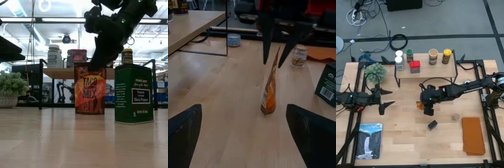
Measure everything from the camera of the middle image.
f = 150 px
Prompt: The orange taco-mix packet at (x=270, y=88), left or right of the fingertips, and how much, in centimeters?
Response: right: 6.2 cm

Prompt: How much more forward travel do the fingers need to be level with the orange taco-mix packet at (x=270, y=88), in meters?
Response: about 0.165 m

